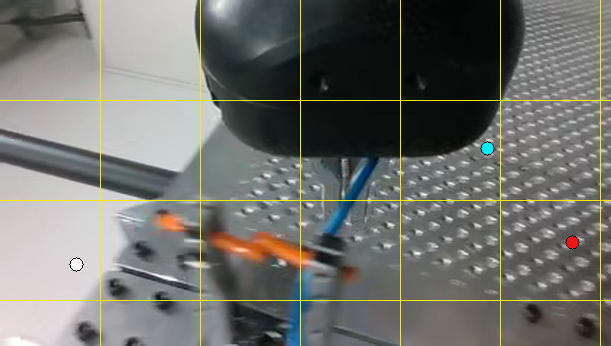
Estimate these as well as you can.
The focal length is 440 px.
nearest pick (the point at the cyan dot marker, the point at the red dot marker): the point at the red dot marker
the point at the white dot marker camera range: 112.0 centimeters
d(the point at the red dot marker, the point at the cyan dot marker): 10.9 centimeters
